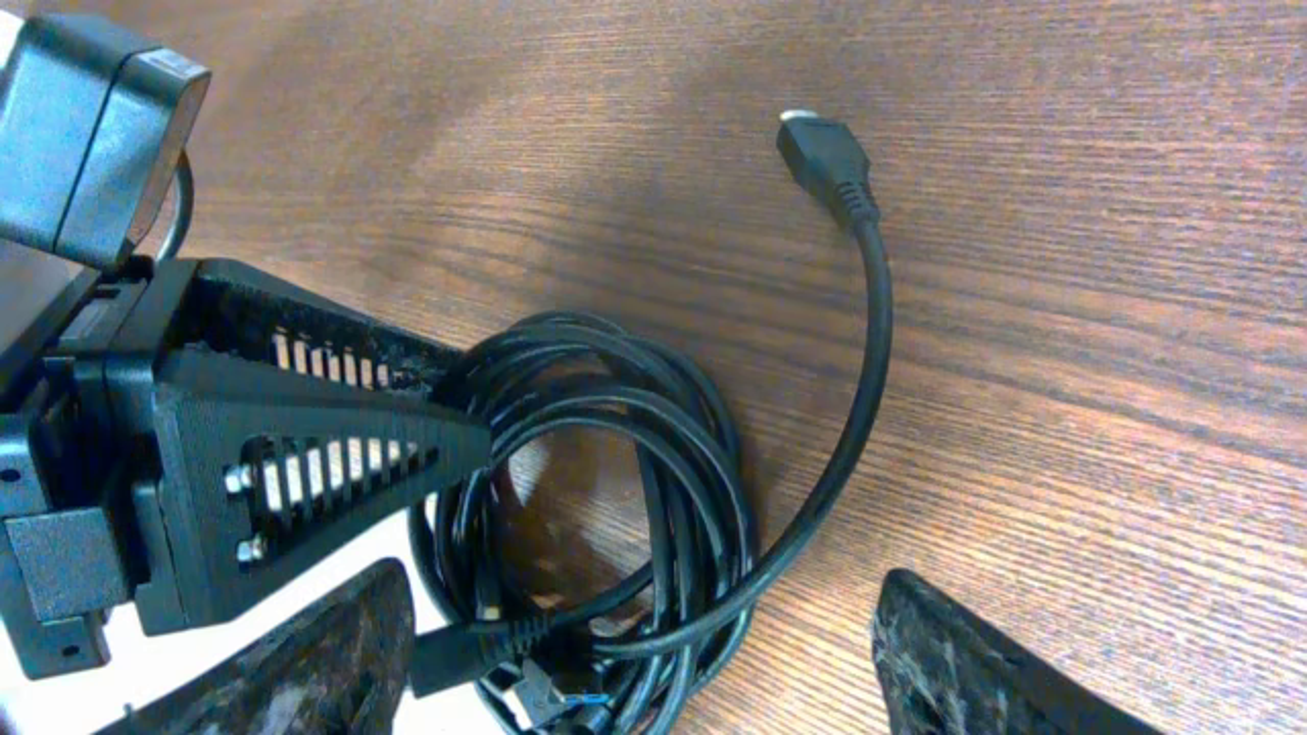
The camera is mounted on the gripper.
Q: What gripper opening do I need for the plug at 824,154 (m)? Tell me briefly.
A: 0.020 m or so.
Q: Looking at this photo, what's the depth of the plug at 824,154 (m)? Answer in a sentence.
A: Its depth is about 0.198 m.
